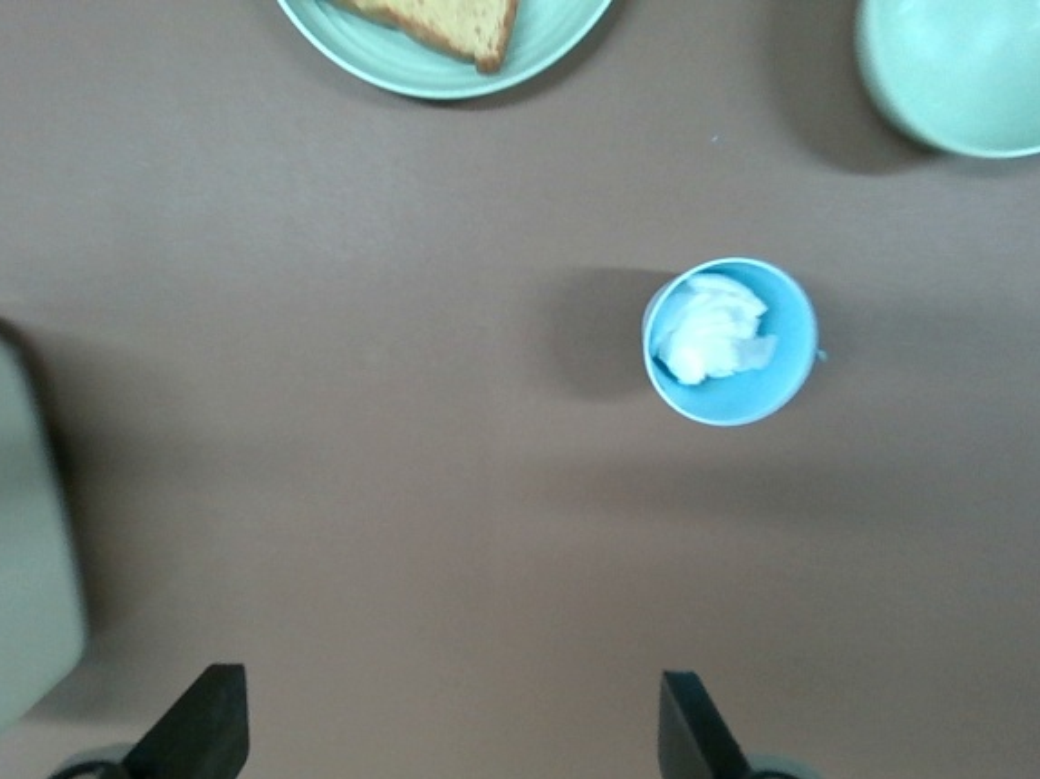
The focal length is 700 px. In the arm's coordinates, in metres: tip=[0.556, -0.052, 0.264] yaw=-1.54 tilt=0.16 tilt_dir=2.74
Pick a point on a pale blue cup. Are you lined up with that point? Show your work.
Pale blue cup: at (736, 399)
Spot straight below the gripper: (509, 443)
Gap right in the image ≈ 0.119 m
Gap up in the image ≈ 0.035 m
Image right, in the arm's axes = (cos(yaw), sin(yaw)) = (cos(-1.54), sin(-1.54)) = (0.031, -1.000)
Image up, in the arm's axes = (-sin(yaw), cos(yaw)) = (1.000, 0.031)
Move = gap right * image right + gap up * image up = 0.119 * (0.031, -1.000) + 0.035 * (1.000, 0.031) = (0.039, -0.118) m
New position = tip + move = (0.556, -0.052) + (0.039, -0.118) = (0.595, -0.170) m
Length of the move = sqrt(0.039^2 + (-0.118)^2) = 0.124 m
Lined up (within 0.02 m)? 0.124 >= 0.02, so no
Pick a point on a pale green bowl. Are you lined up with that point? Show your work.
Pale green bowl: at (970, 76)
Spot straight below the gripper: (509, 443)
Gap right in the image ≈ 0.236 m
Gap up in the image ≈ 0.191 m
Image right, in the arm's axes = (cos(yaw), sin(yaw)) = (cos(-1.54), sin(-1.54)) = (0.031, -1.000)
Image up, in the arm's axes = (-sin(yaw), cos(yaw)) = (1.000, 0.031)
Move = gap right * image right + gap up * image up = 0.236 * (0.031, -1.000) + 0.191 * (1.000, 0.031) = (0.198, -0.230) m
New position = tip + move = (0.556, -0.052) + (0.198, -0.230) = (0.754, -0.282) m
Length of the move = sqrt(0.198^2 + (-0.230)^2) = 0.303 m
Lined up (within 0.02 m)? 0.303 >= 0.02, so no
